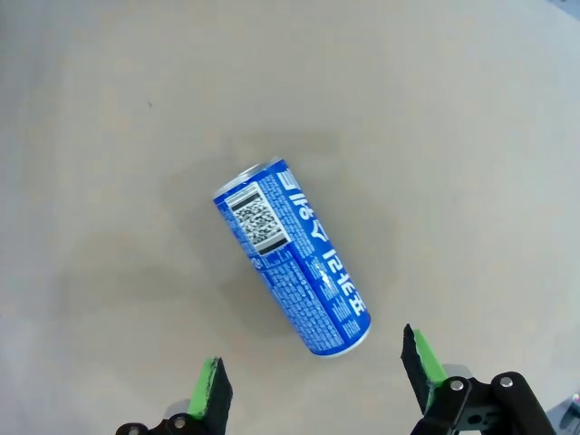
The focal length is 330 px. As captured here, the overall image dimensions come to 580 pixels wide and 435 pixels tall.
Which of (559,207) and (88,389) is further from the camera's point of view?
(559,207)

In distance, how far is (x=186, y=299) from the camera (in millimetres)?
238

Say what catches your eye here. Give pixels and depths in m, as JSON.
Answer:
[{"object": "blue can", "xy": [294, 273], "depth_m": 0.198}]

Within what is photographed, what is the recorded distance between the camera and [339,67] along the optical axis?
9.25 inches

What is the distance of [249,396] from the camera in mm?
267

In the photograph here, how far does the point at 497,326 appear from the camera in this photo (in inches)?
12.29

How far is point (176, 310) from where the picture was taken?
0.237 metres

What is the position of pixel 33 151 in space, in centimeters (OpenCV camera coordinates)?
(-18.4, -5.4, 18.8)

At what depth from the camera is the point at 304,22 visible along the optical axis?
0.727 ft

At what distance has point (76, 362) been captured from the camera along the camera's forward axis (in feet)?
0.729

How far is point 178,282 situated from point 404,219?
19.3 centimetres

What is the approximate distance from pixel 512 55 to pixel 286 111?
0.879 ft

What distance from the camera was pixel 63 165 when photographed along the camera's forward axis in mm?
197

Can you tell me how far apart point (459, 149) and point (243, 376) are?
0.288 metres

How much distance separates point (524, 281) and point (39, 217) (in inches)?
18.76

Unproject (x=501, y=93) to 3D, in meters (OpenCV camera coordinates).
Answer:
(0.227, -0.137, 0.270)

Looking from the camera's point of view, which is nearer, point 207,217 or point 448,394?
point 448,394

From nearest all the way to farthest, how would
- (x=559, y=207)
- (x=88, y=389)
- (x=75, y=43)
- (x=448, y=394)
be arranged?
1. (x=448, y=394)
2. (x=75, y=43)
3. (x=88, y=389)
4. (x=559, y=207)
